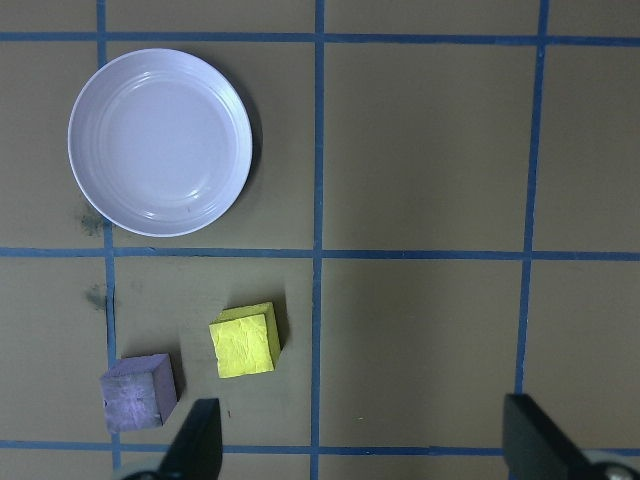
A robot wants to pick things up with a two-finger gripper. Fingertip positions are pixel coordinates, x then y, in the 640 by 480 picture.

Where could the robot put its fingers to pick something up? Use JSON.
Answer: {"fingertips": [[211, 343], [284, 331]]}

